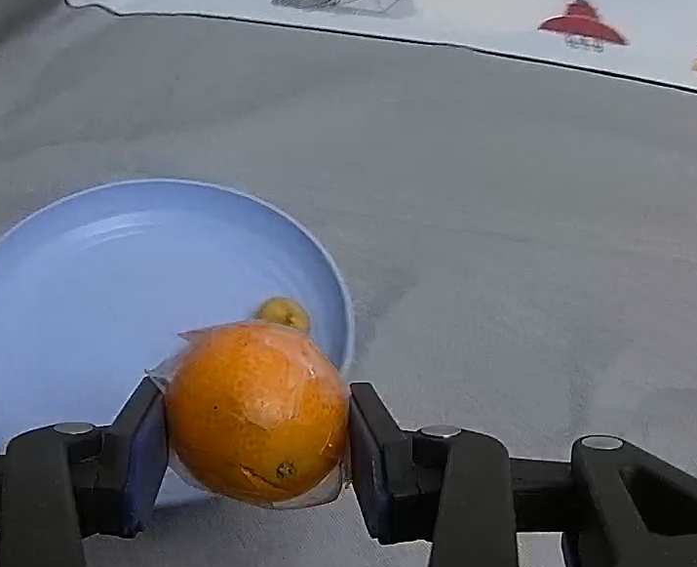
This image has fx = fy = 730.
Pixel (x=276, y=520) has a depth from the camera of 12.2 inches.
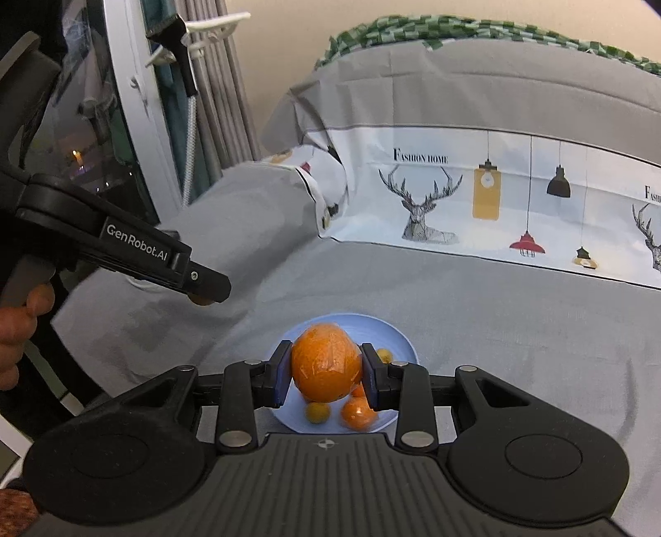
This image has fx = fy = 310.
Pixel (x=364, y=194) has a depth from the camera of 28.1 inches.
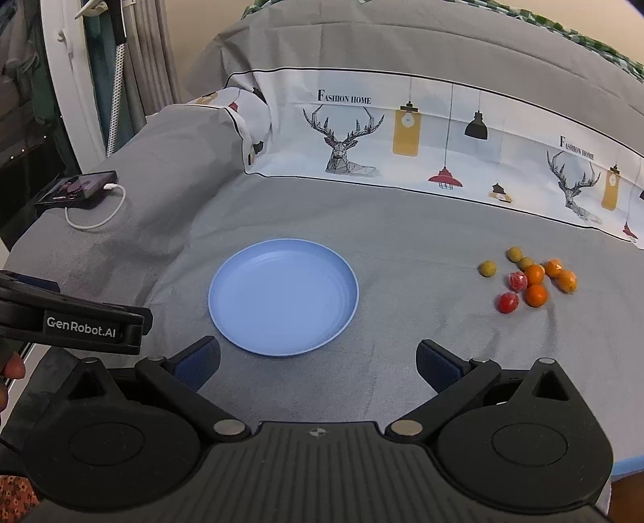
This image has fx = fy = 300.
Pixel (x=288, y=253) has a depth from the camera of 18.1 inches.
